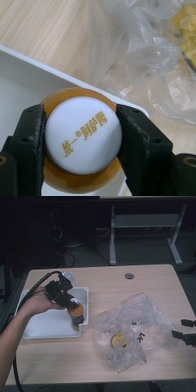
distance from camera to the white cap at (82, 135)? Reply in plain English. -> I'd say 9.0 centimetres.
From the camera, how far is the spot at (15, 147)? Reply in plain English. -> 7.0 centimetres.
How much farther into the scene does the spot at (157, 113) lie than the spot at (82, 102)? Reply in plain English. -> Around 14.6 centimetres, I think.
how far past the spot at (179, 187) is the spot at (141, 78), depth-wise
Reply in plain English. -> About 17.3 centimetres.
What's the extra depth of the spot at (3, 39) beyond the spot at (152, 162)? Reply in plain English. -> Around 18.7 centimetres, I think.
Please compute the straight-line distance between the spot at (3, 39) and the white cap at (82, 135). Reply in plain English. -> It's about 22.0 centimetres.
